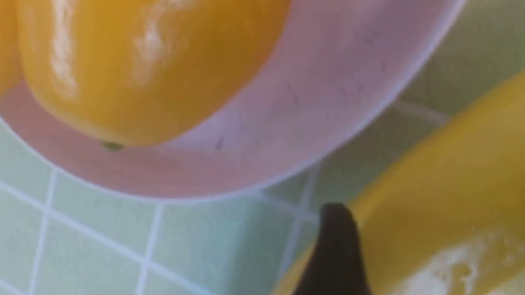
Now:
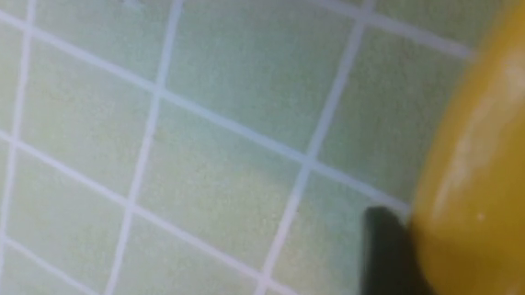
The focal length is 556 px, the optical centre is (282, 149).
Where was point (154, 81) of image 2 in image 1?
[143, 254]
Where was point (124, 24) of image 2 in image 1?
[122, 210]
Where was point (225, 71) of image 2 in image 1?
[199, 249]
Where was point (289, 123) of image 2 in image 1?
[248, 293]
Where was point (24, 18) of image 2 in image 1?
[44, 202]
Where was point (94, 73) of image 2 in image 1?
[96, 247]
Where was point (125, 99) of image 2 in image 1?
[120, 269]
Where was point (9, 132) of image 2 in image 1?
[26, 292]
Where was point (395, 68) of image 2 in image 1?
hidden
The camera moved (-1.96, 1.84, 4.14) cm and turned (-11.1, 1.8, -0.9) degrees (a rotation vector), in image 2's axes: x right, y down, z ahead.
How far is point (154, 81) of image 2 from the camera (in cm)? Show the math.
Same point in image 1: (143, 254)
Lens distortion: small
Corrected for the turn = (143, 254) rotated by (11.1, -1.8, 0.9) degrees = (126, 143)
Parallax in y = 143 - 81 = 62 px
Pixels from centre = 143 - 149 = -6 px
Depth = (focal length * move down - pixels from centre * move ahead) / parallax = (556 * 1.84 - (-6) * 4.14) / 62 = (1023.04 - (-24.84)) / 62 = 1047.88 / 62 = 16.9 cm
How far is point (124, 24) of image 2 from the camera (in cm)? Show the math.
Same point in image 1: (122, 210)
Lens distortion: small
Corrected for the turn = (122, 210) rotated by (11.1, -1.8, 0.9) degrees = (103, 99)
Parallax in y = 99 - 24 = 75 px
Pixels from centre = 99 - 149 = -50 px
Depth = (focal length * move down - pixels from centre * move ahead) / parallax = (556 * 1.84 - (-50) * 4.14) / 75 = (1023.04 - (-207)) / 75 = 1230.04 / 75 = 16.4 cm
